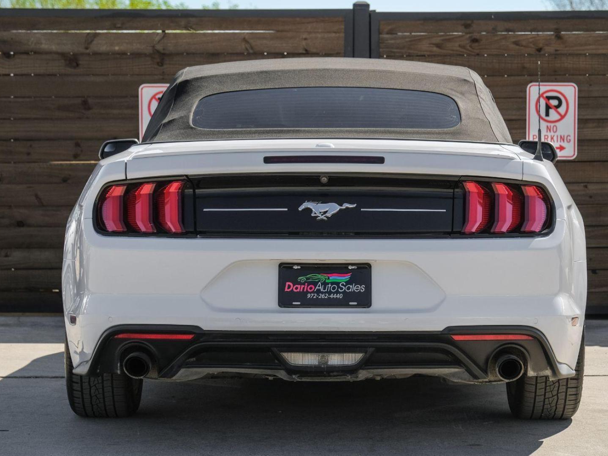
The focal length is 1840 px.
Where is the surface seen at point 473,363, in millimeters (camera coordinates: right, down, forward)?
(645, 515, 6968)

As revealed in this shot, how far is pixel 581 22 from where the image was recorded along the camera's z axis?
638 inches

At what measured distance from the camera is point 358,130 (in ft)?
26.3

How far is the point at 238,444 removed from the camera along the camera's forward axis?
7608 mm

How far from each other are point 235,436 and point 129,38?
351 inches

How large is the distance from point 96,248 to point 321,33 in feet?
30.6

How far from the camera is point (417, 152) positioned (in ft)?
22.8

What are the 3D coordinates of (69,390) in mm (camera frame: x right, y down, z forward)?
(-1054, 728, 8251)

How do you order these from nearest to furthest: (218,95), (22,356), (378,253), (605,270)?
(378,253)
(218,95)
(22,356)
(605,270)

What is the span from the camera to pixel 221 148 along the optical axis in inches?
278

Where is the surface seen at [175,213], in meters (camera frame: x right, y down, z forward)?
(-0.49, -0.06, 7.01)

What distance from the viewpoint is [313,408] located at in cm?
908

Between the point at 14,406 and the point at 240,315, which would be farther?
the point at 14,406

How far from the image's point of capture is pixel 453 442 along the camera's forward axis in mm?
7689

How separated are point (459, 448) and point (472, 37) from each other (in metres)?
9.08

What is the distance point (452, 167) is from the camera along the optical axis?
6.90m

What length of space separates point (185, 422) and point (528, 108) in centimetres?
827

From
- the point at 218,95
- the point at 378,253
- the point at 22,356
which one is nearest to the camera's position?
the point at 378,253

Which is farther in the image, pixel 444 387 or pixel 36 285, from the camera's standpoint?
pixel 36 285

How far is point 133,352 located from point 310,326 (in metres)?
0.75

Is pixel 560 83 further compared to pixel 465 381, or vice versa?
pixel 560 83

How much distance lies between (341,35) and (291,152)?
9285 millimetres

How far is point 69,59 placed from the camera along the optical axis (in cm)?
1640
